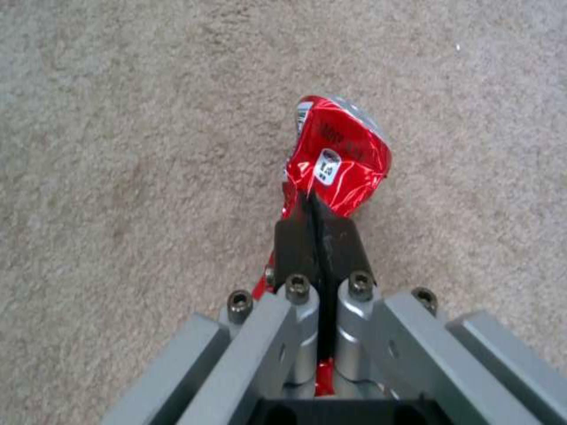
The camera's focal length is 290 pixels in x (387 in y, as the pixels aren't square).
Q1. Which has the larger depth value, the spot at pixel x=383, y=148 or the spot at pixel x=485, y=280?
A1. the spot at pixel x=485, y=280

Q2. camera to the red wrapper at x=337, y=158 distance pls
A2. about 14.2 centimeters

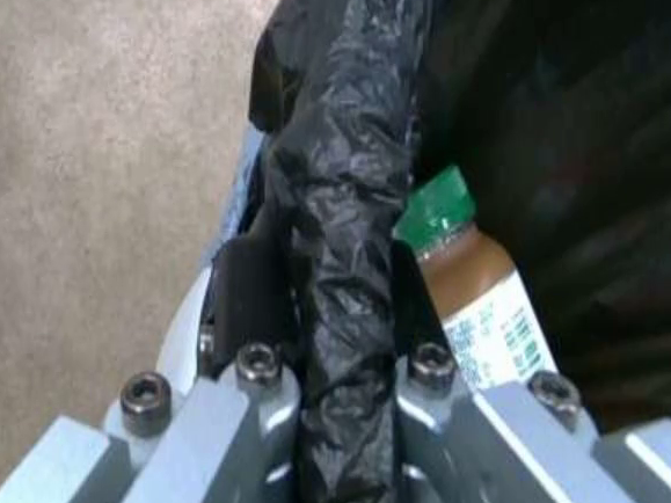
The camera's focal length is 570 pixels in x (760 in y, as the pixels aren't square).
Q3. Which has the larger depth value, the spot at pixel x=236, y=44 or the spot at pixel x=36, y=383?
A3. the spot at pixel x=236, y=44

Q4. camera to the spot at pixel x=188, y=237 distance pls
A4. about 58.0 centimeters

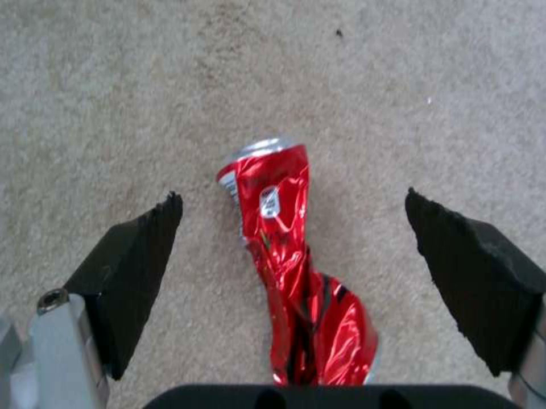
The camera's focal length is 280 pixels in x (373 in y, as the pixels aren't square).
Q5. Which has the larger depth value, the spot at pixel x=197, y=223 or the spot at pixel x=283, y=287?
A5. the spot at pixel x=197, y=223

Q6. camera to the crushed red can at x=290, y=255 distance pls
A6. about 14.3 centimeters

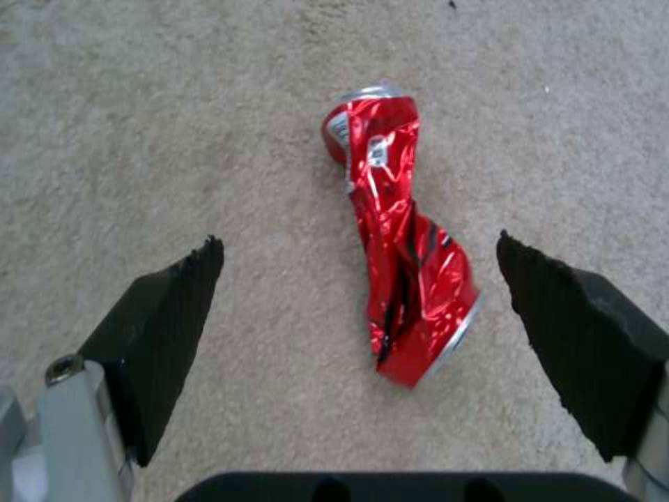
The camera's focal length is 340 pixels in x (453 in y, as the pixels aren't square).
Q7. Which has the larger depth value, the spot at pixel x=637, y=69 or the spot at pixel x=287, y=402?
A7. the spot at pixel x=637, y=69

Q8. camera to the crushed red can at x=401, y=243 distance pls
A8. about 17.0 centimeters

